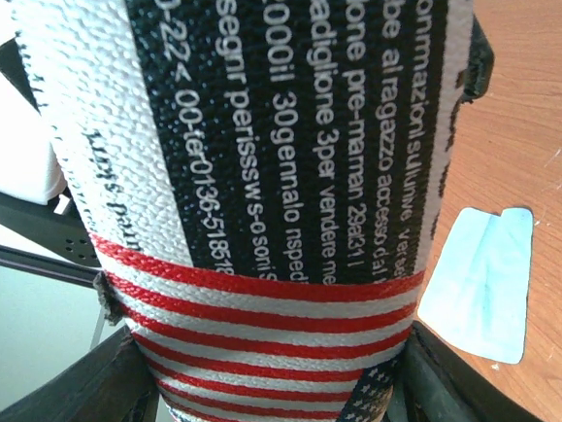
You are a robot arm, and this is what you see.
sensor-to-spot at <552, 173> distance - 32.9 cm
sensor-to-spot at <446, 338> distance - 38.4 cm
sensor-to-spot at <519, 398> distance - 29.9 cm
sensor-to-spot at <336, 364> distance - 7.4 cm
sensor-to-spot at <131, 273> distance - 6.5 cm
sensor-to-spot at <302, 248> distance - 6.2 cm
